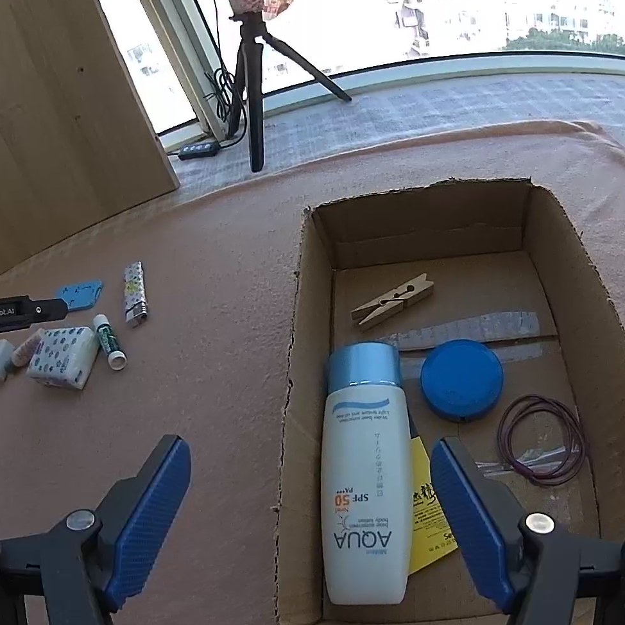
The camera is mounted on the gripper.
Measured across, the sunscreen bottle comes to 4.6 centimeters.
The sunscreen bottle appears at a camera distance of 18.0 centimeters.
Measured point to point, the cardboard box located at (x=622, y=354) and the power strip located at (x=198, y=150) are 53.9 centimeters apart.
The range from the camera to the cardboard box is 15.1 centimeters.
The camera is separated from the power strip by 49.9 centimeters.
